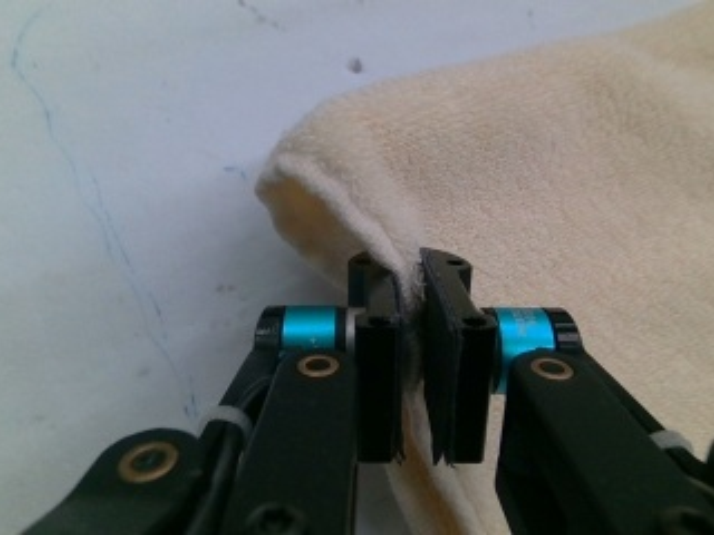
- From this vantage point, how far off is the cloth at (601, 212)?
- 5.8 inches
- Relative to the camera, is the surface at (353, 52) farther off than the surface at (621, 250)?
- yes
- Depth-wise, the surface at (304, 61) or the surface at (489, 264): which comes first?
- the surface at (489, 264)
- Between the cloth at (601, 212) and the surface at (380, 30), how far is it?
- 3.8 inches
